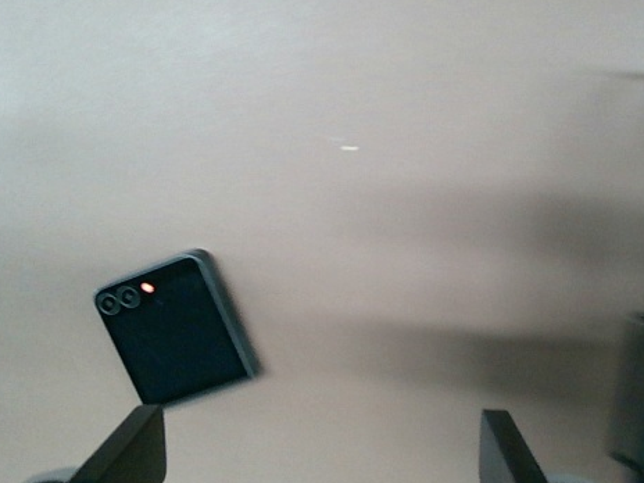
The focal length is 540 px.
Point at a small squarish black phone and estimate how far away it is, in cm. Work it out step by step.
Location: (176, 328)
Edge pixels: (149, 268), (204, 394)
Size in pixels = √((204 - 149)² + (394 - 268)²) = 137 px
Actual size ≈ 8.1 cm
Depth = focal length × actual size / size in pixels = 540 × 8.1 / 137 = 31.9 cm
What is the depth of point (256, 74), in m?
0.29
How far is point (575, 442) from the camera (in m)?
0.31
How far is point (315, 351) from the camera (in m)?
0.32
